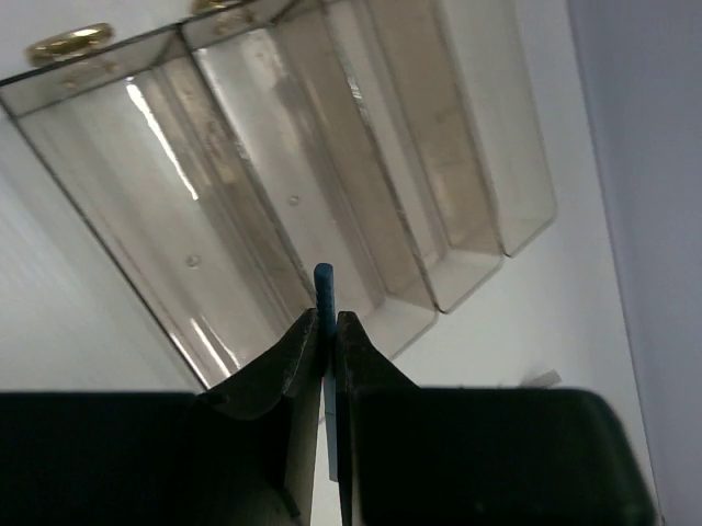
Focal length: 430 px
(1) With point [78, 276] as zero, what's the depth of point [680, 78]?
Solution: 19.3 cm.
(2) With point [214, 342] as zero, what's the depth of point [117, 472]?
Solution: -24.8 cm.
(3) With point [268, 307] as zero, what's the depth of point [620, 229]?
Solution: 26.0 cm.
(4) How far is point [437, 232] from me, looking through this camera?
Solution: 37.5 cm.
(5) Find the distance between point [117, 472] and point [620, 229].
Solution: 65.0 cm.
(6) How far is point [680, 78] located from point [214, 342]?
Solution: 50.7 cm.
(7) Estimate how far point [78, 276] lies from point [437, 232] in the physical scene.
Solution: 27.0 cm.
